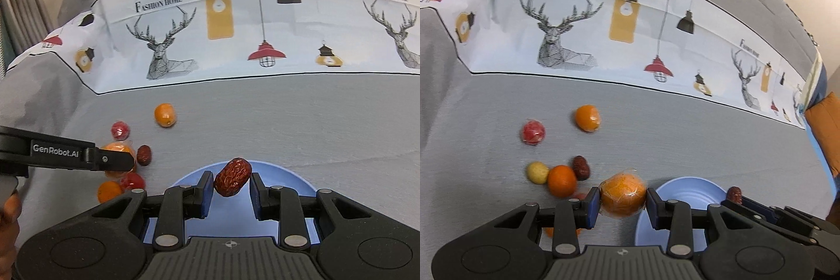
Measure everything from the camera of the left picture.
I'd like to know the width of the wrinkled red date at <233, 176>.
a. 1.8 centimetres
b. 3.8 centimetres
a

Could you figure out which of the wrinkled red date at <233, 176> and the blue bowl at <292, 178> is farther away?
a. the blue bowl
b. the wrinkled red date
a

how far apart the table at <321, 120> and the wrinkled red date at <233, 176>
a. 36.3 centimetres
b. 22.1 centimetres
b

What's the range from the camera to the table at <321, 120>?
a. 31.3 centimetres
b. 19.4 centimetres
a

